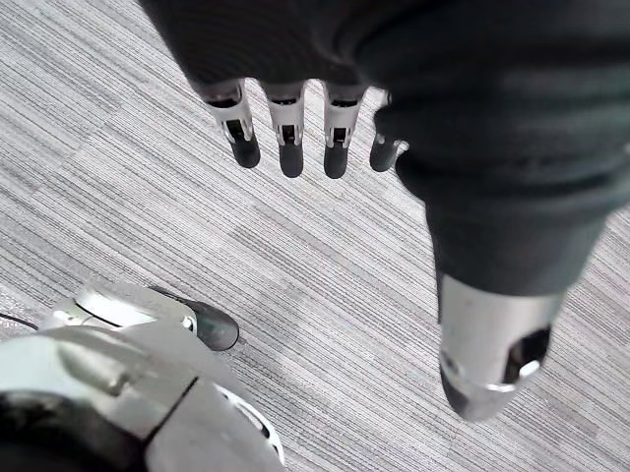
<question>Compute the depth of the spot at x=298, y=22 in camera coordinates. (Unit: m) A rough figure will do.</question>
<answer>Depth: 0.07 m.</answer>
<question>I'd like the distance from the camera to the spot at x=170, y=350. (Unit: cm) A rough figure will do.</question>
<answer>16 cm or so.</answer>
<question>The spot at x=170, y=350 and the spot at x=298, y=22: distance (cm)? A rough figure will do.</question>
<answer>Approximately 16 cm.</answer>
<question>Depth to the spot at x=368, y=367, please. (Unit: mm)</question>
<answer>Approximately 561 mm.</answer>
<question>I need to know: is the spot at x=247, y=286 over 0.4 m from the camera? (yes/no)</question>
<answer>yes</answer>
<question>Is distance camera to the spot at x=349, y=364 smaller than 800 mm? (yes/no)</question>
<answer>yes</answer>
